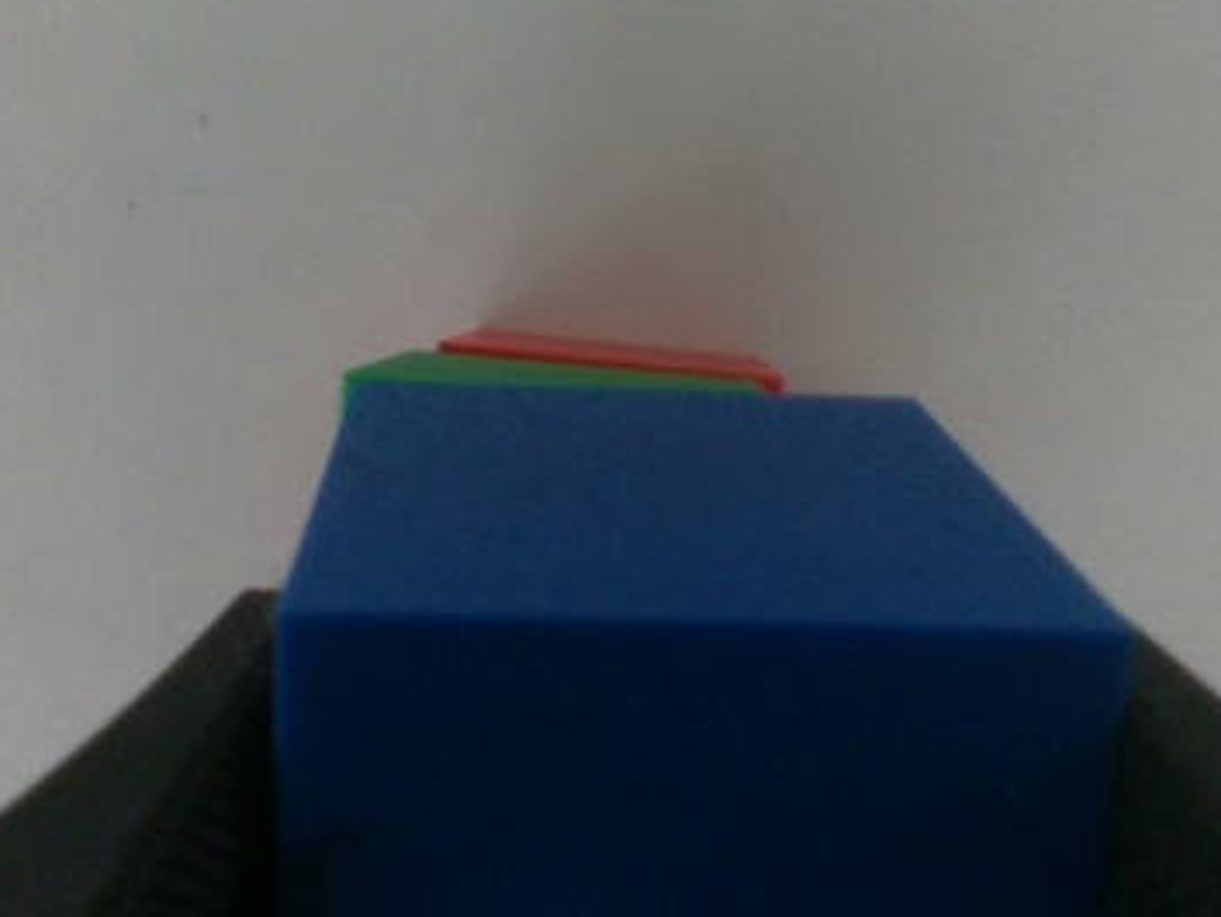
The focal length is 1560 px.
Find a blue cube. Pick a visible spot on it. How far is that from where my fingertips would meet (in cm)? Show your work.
Where the fingertips would meet: pixel (644, 724), depth: about 11.9 cm
Blue cube: pixel (703, 669), depth: about 10.3 cm
Ahead = object depth - fingertip depth = 10.3 - 11.9 = -1.6 cm
Right of the fingertips: about 0.3 cm
Down from the fingertips: about -0.8 cm
Straight-line distance = sqrt(ahead^2 + right^2 + down^2) = sqrt((-1.6)^2 + 0.3^2 + (-0.8)^2) = 1.8 cm
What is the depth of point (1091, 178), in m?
0.268
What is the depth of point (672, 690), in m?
0.103
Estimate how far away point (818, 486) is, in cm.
13.4
